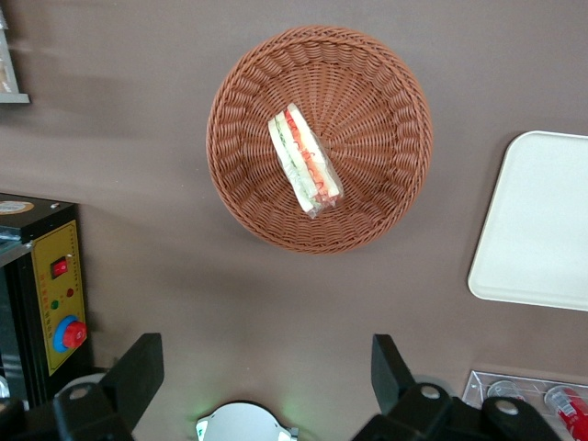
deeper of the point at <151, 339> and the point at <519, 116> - The point at <519, 116>.
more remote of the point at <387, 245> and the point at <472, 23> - The point at <387, 245>.
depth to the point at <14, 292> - 48 cm.
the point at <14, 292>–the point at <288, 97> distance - 45 cm.
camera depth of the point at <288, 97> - 48 cm.
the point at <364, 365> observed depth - 64 cm.
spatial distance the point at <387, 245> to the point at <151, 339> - 47 cm.
